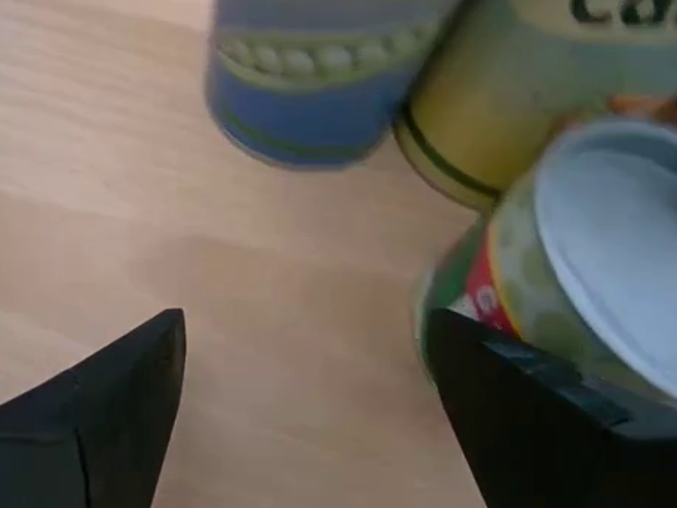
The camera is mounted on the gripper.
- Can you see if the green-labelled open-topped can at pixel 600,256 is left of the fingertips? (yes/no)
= no
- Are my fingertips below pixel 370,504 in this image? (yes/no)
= no
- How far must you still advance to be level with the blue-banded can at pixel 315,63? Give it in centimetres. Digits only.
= 3.5
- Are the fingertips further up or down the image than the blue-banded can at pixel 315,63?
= down
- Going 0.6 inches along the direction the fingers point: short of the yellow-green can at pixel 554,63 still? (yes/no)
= yes
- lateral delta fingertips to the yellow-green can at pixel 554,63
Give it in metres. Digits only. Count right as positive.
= 0.059
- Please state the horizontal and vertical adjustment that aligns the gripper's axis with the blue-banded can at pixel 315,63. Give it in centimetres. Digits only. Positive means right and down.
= [0.2, -5.6]
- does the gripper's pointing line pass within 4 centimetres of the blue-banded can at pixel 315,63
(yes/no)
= no
